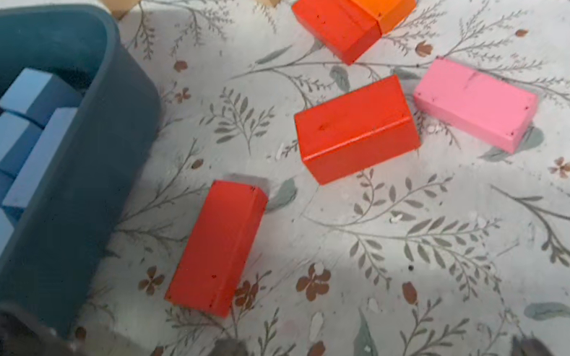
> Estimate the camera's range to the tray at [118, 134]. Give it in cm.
29.4 centimetres
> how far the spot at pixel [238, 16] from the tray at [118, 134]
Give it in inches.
4.9 inches
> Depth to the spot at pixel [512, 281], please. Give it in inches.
8.4 inches
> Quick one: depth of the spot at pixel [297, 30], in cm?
33.2 centimetres
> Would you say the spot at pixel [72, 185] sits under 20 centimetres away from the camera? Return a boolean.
false
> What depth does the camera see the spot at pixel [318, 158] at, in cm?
25.0 centimetres
